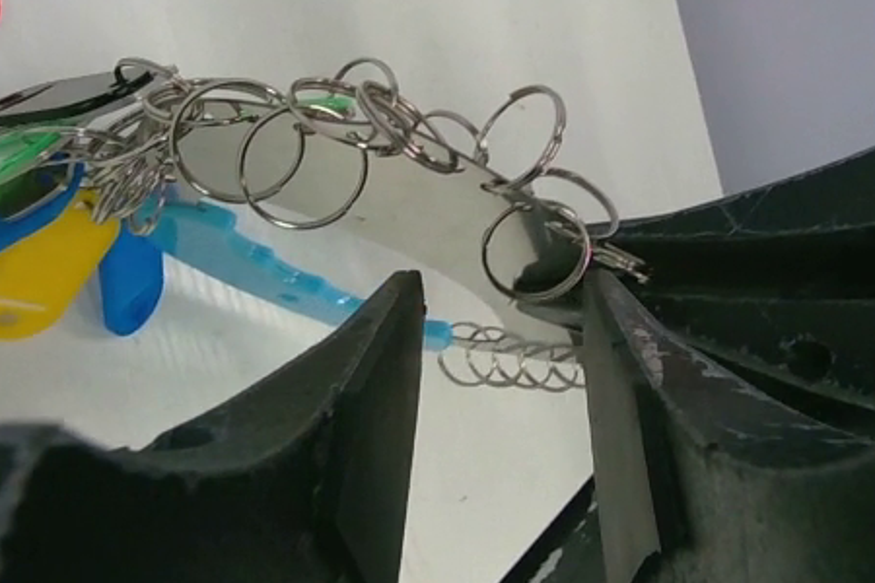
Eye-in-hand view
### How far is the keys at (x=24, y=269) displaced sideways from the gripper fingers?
left: 11.2 cm

